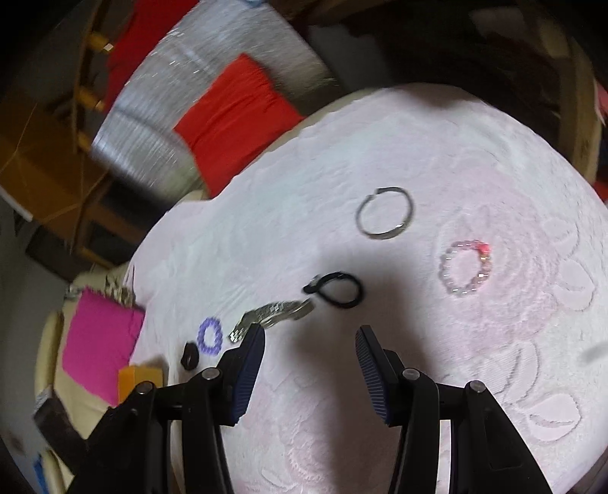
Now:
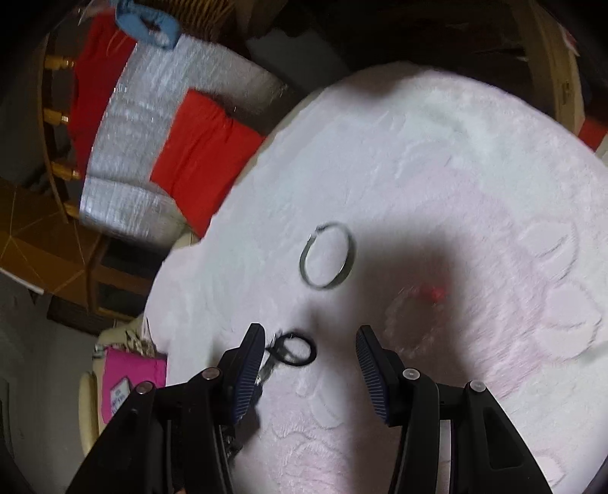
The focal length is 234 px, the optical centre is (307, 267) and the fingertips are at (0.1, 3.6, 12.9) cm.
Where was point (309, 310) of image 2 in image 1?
[360, 255]
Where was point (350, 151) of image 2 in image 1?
[410, 140]
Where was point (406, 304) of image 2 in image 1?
[459, 253]
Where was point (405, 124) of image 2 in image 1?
[459, 133]
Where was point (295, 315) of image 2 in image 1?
[343, 259]
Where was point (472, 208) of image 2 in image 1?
[509, 198]
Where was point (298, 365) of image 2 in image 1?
[341, 305]
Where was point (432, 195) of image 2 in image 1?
[480, 184]
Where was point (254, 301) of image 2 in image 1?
[288, 248]
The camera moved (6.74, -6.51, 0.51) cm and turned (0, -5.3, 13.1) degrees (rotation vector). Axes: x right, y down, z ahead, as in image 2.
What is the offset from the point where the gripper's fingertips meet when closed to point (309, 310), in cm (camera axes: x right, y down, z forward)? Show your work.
In image 1: (360, 255)
Lens distortion: small
Without the rotation = (360, 255) rotated by (0, 5.3, -13.1) degrees = (379, 240)
Shift in x = 379 - 309 = 70 px
Pixels from centre = 379 - 307 = 72 px
Depth = (focal length × move right - pixels from centre × move ahead) / shift = (234 × 6.74 - 72 × 0.51) / 70 = (1577.16 - 36.72) / 70 = 1540.44 / 70 = 22.0 cm
Right of the camera = (x - centre x) × depth / focal length = (309 - 307) × 22.0 / 234 = 0.2 cm
Down from the camera = (y - centre y) × depth / focal length = (310 - 267) × 22.0 / 234 = 4.0 cm
Offset = (right, down, depth) - fingertips = (0.2, 4.0, 22.0) - (0.1, 3.6, 12.9) = (0.1, 0.4, 9.1) cm
Would closing now pinch that exact spot? no
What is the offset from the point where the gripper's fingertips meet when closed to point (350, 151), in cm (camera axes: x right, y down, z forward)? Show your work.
In image 1: (410, 140)
Lens distortion: too large to triangulate
Depth ≈ 23.4 cm
Right of the camera ≈ 4.7 cm
Down from the camera ≈ -12.9 cm
Offset = (right, down, depth) - fingertips = (4.7, -12.9, 23.4) - (0.1, 3.6, 12.9) = (4.6, -16.5, 10.5) cm
Would closing now pinch that exact spot? no
